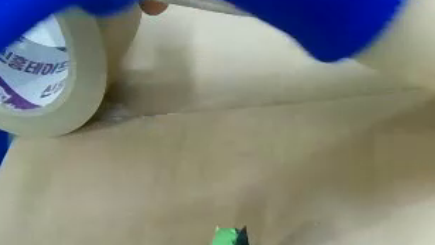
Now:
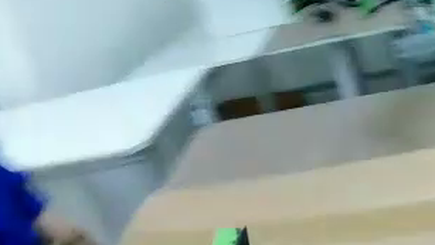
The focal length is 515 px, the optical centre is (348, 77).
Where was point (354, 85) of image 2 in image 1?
out of view
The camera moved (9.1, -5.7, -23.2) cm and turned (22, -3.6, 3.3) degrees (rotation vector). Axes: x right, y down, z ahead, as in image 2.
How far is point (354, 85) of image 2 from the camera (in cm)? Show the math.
Same point in image 1: out of view, so can't triangulate
Depth by eye ≈ 199.0 cm
